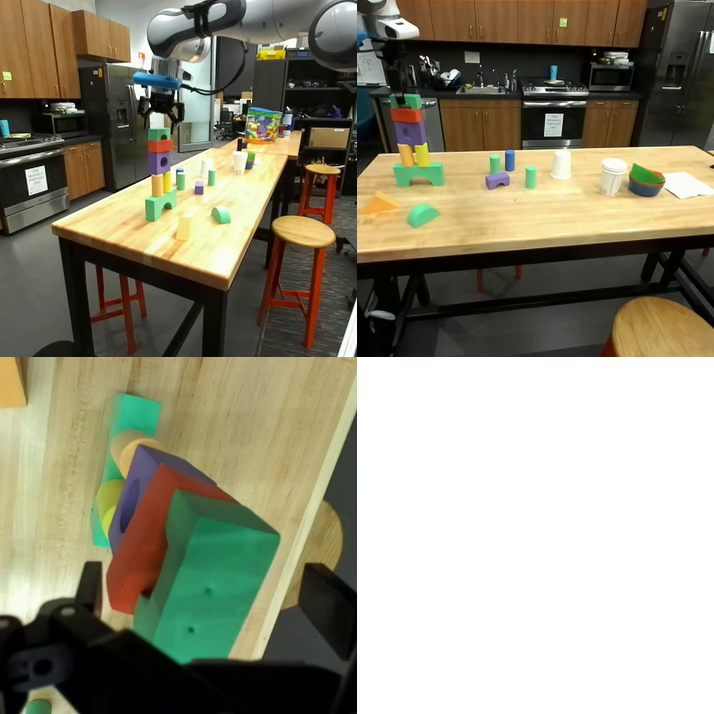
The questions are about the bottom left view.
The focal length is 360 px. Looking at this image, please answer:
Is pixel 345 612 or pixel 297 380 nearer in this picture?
pixel 345 612

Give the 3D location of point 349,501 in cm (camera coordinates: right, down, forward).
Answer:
(82.5, -16.5, 188.2)

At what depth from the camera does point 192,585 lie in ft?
0.509

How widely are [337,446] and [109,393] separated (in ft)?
0.993

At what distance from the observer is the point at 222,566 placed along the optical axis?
15.5 cm

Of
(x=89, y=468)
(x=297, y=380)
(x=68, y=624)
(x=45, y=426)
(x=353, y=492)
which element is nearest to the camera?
(x=68, y=624)

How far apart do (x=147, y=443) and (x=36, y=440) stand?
0.584ft

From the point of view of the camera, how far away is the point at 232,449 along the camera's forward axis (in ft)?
1.496

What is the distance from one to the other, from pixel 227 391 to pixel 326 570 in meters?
0.327

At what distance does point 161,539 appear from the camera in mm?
181

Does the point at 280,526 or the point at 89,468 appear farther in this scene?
the point at 280,526

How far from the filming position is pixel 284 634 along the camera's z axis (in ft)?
5.809

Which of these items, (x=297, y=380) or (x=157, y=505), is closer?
(x=157, y=505)

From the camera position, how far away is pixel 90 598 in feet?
0.398

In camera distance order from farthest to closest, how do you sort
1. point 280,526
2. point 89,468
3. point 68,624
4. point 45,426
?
point 280,526 → point 89,468 → point 45,426 → point 68,624

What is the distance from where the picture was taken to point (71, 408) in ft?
1.266

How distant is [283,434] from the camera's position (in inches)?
18.44

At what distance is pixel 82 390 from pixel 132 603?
0.284 meters

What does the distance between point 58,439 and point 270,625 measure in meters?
0.415

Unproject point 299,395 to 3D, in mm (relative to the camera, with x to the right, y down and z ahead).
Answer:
(143, -168, 455)

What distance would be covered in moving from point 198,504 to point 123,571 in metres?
0.058

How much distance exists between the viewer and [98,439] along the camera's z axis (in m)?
0.405

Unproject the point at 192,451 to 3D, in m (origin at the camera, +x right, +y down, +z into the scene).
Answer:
(0.016, -0.101, 0.442)
